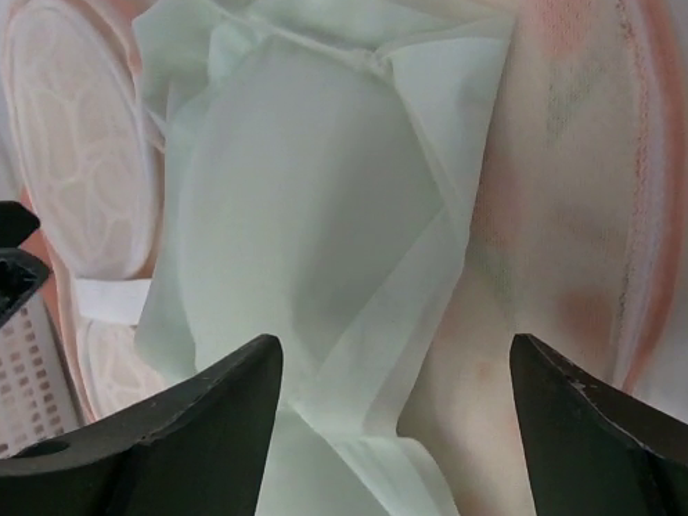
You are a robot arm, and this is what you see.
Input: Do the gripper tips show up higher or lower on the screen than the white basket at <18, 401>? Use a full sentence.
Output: The gripper tips are higher in the picture.
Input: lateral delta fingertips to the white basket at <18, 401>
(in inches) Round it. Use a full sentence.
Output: With respect to the gripper tips, the lateral displacement of the white basket at <18, 401> is 12 in to the left.
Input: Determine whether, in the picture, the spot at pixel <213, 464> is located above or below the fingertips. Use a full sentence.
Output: In the picture, the spot at pixel <213, 464> is below the fingertips.
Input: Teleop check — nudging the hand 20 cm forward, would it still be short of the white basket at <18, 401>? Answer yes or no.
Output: No
